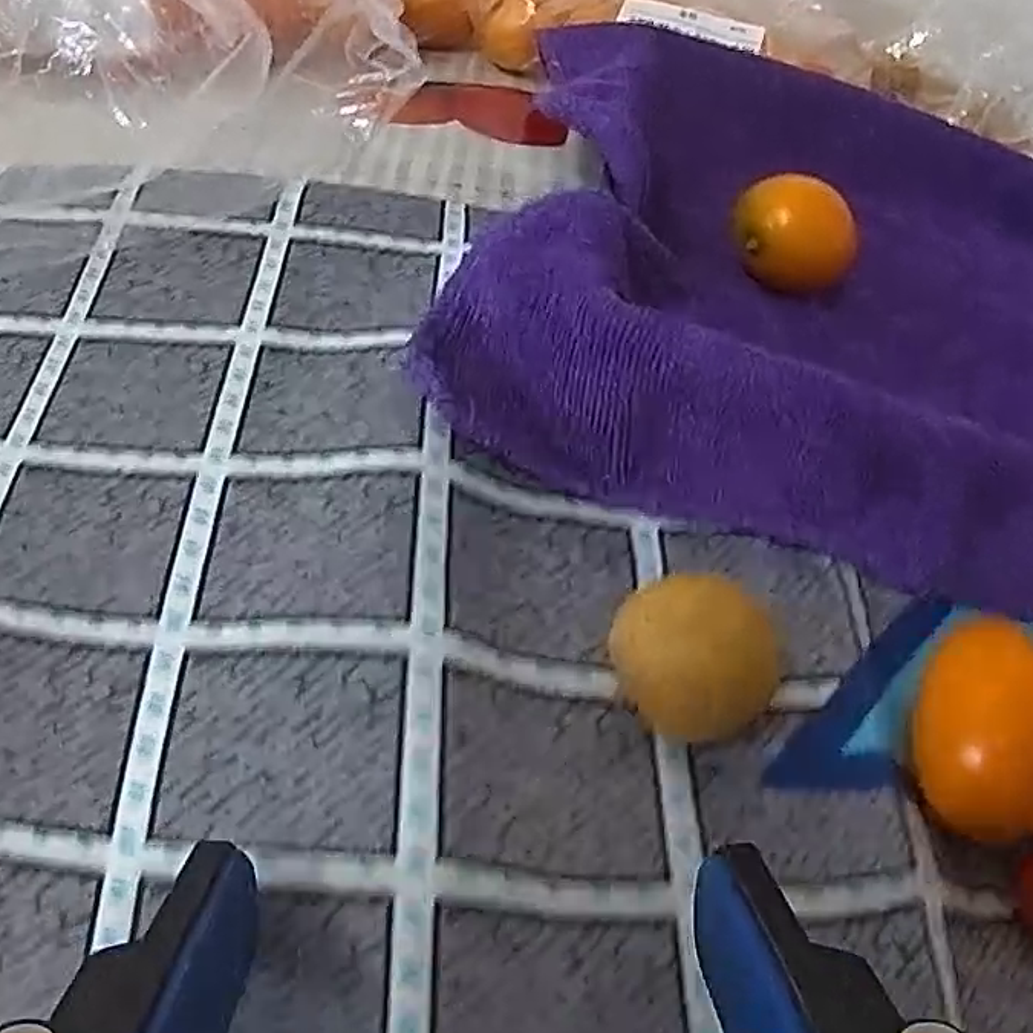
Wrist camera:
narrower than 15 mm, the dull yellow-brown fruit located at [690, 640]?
No.

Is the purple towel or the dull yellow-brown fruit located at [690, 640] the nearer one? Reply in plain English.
Comparing the purple towel and the dull yellow-brown fruit located at [690, 640], the smaller distance from the camera belongs to the dull yellow-brown fruit.

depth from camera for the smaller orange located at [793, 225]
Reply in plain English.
From the lens, the smaller orange located at [793, 225] is about 214 mm away.

